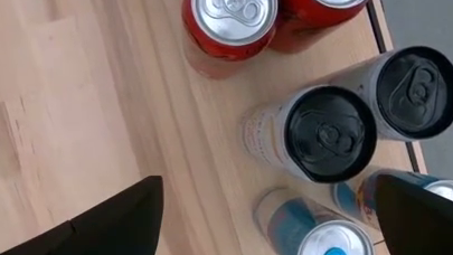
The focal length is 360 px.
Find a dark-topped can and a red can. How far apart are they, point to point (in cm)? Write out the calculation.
Dark-topped can: pixel (307, 133), depth ≈ 20.4 cm
Red can: pixel (230, 6), depth ≈ 22.7 cm
Gap in the image plane ≈ 9.0 cm
Depth gap = 22.7 − 20.4 = 2.3 cm
Straight-line distance = √(gap in the image plane² + depth gap²) = √(9.0² + 2.3²) = 9.3 cm
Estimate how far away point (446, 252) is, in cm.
7.5
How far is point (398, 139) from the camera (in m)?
0.217
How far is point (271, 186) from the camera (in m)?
0.357
